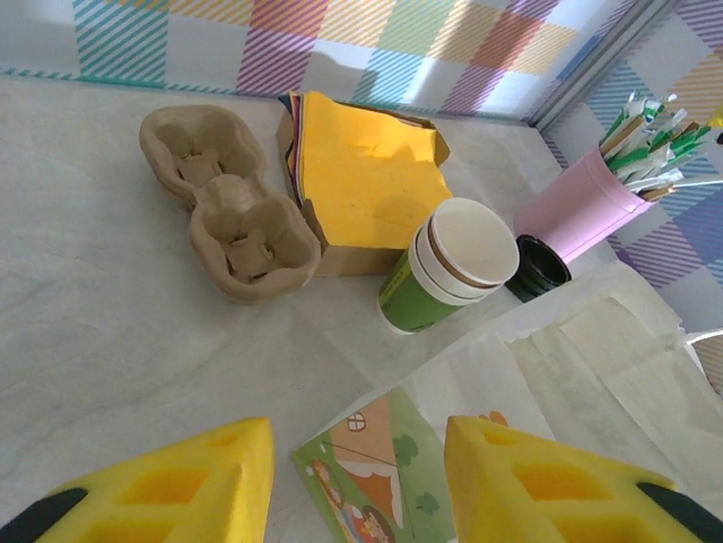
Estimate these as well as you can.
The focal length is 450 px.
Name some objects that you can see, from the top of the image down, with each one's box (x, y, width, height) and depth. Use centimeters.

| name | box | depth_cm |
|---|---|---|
| yellow napkin | [299, 92, 153, 157] | 52.6 |
| cardboard box | [277, 104, 173, 173] | 45.3 |
| cardboard cup carrier | [139, 105, 182, 199] | 43.8 |
| pink cup | [514, 148, 140, 114] | 55.5 |
| cardboard cup carrier | [377, 198, 142, 136] | 36.9 |
| black plastic lid | [517, 234, 55, 52] | 59.0 |
| green paper cup | [378, 244, 100, 90] | 42.5 |
| white paper bag | [508, 265, 215, 251] | 25.6 |

